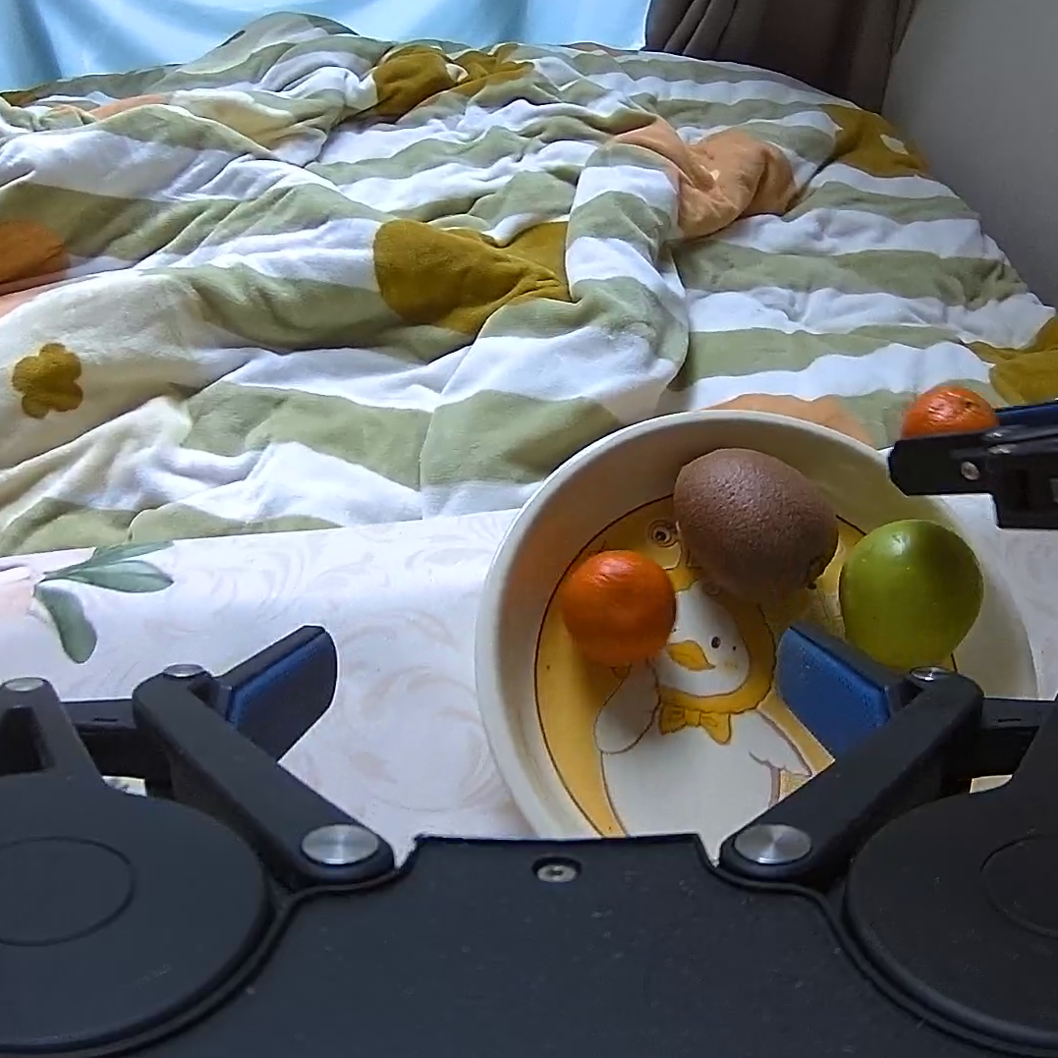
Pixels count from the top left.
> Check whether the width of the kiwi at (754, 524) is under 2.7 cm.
no
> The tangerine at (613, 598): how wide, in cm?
3.5 cm
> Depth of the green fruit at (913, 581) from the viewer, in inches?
8.5 in
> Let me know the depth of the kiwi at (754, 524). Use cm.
23.5 cm
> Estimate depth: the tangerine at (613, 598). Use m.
0.219 m
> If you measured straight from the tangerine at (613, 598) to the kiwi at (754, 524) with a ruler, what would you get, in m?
0.055 m
